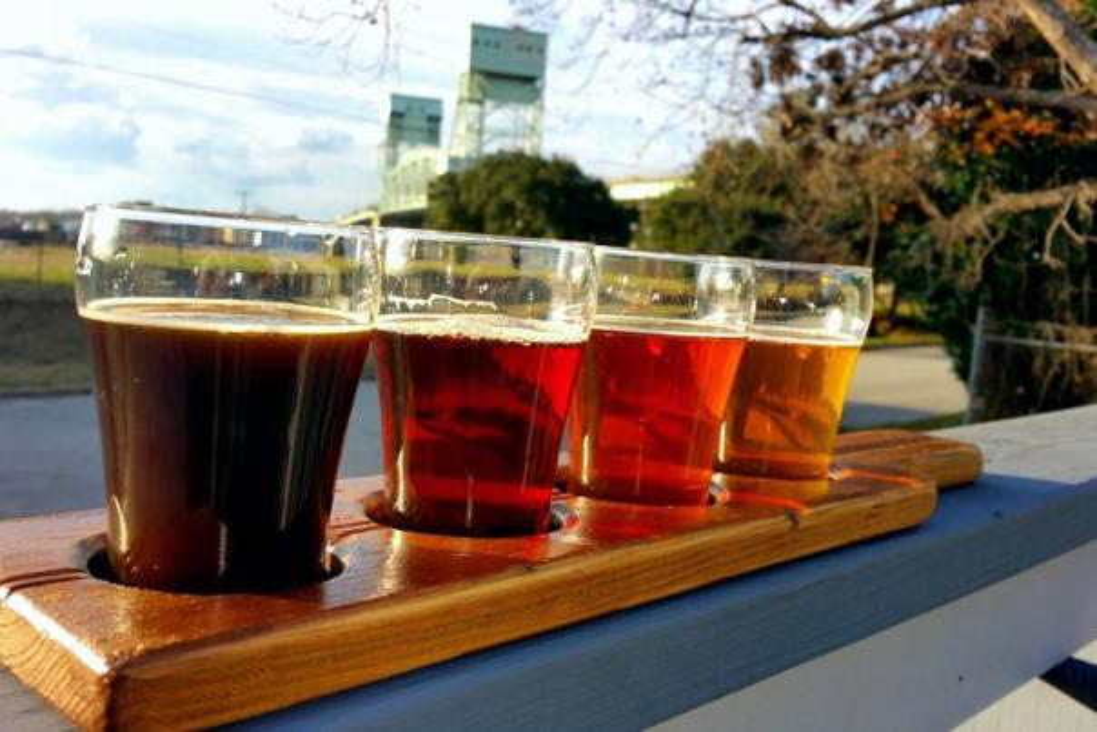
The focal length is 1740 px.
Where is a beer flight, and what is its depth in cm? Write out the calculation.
Position in the image: (447, 380)
Opposite edges: (98, 396), (850, 364)
Size in the image = √((850 - 98)² + (396 - 364)²) = 753 px
True size ≈ 20.5 cm
Depth = focal length × true size / size in the image = 1740 × 20.5 / 753 = 47.4 cm
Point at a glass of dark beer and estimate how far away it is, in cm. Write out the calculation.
Position in the image: (222, 387)
Opposite edges: (218, 591), (222, 217)
Size in the image = √((222 - 218)² + (591 - 217)²) = 374 px
True size ≈ 8.7 cm
Depth = focal length × true size / size in the image = 1740 × 8.7 / 374 = 40.5 cm
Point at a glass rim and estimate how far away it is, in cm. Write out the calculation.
Position in the image: (218, 218)
Opposite edges: (84, 207), (364, 229)
Size in the image = √((364 - 84)² + (229 - 207)²) = 281 px
True size ≈ 6.5 cm
Depth = focal length × true size / size in the image = 1740 × 6.5 / 281 = 40.2 cm
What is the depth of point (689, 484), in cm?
54.6
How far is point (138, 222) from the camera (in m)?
0.404
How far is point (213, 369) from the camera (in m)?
0.396
